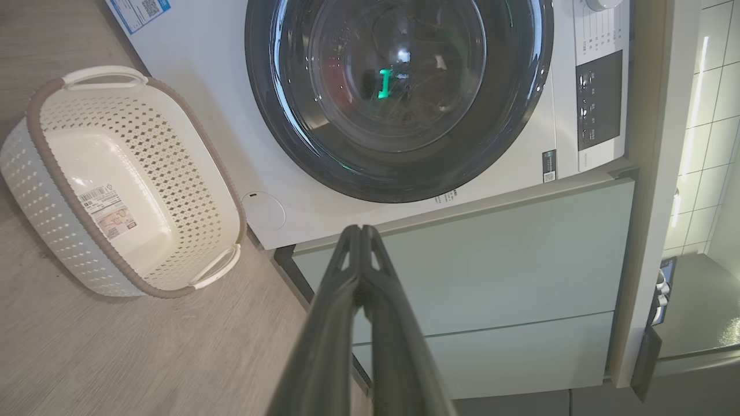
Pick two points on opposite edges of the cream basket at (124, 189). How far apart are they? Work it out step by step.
True span ≈ 30.2 cm
Opposite edges: (57, 78), (187, 293)
Span in the image = √((187 − 57)² + (293 − 78)²) = 251 px
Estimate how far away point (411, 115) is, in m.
0.53
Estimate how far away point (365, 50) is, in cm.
49.9
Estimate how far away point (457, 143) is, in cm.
51.6
